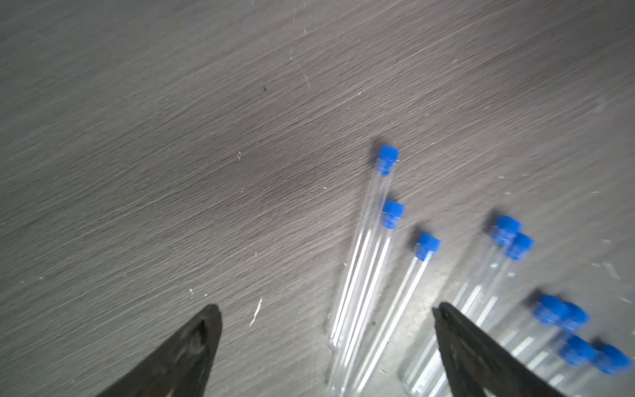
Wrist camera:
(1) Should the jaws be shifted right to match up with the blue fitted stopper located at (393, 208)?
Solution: yes
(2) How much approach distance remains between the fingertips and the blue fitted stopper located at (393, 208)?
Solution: Around 9.4 cm forward.
